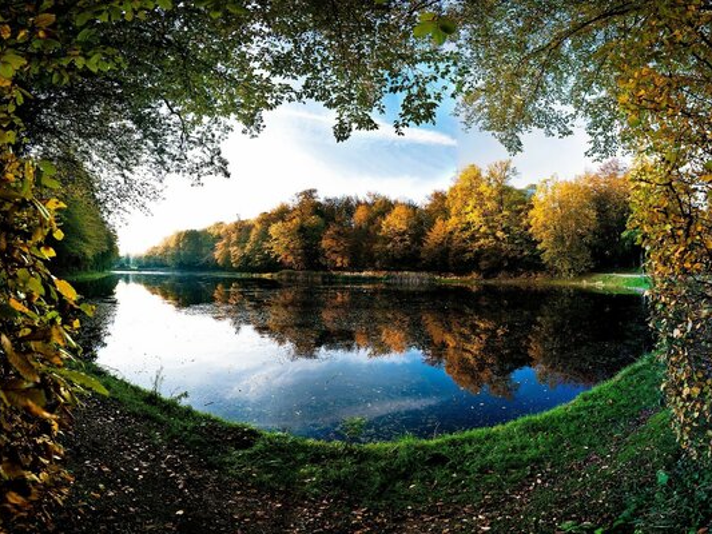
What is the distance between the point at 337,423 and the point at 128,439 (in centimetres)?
526

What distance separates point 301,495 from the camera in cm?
768

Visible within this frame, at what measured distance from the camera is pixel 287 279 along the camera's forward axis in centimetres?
7846

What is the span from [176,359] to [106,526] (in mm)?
14653

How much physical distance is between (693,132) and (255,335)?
22.0 metres

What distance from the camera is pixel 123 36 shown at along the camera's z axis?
8.28 m

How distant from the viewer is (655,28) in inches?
176

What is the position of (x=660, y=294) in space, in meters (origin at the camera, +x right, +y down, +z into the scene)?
(3.48, 0.31, 4.90)

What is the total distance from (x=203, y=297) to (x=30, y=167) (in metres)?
47.5

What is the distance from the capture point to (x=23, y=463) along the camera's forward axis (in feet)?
6.80

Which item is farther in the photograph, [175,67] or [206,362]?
[206,362]

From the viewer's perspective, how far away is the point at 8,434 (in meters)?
2.25

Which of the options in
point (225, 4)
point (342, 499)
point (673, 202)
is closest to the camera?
point (225, 4)

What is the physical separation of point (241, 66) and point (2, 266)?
8.37 m

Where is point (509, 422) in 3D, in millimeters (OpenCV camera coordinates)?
(3748, 3793, 10580)

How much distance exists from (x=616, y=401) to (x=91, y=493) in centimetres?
1078

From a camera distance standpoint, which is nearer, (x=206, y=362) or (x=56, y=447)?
(x=56, y=447)

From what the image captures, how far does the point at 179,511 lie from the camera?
254 inches

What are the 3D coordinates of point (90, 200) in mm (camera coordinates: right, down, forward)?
(-9037, -2247, 15363)

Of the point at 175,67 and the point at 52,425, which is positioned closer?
the point at 52,425

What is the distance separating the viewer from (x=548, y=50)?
9.87 metres

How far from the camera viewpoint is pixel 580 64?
11965 mm

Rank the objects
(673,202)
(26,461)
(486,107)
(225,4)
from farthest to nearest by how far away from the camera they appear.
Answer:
(486,107) → (673,202) → (225,4) → (26,461)
